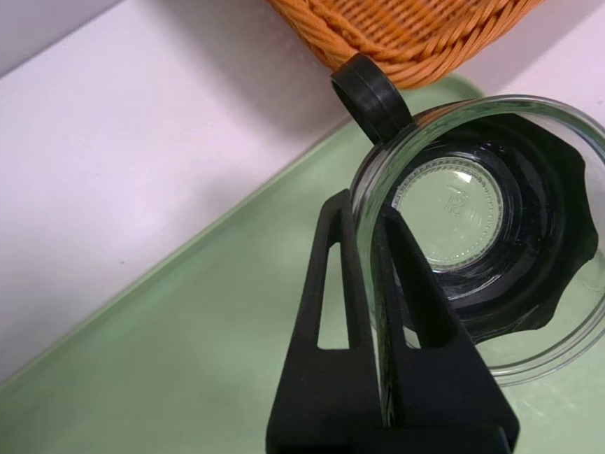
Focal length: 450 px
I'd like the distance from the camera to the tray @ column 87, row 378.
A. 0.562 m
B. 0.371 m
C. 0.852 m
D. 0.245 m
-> D
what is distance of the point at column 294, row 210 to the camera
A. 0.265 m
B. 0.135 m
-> A
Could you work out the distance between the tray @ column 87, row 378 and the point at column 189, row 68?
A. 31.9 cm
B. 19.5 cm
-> B
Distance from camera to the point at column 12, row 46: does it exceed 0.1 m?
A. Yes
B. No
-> A
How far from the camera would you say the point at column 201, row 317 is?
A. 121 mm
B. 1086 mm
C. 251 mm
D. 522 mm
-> C
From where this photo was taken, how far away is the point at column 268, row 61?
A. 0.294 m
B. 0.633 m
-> A
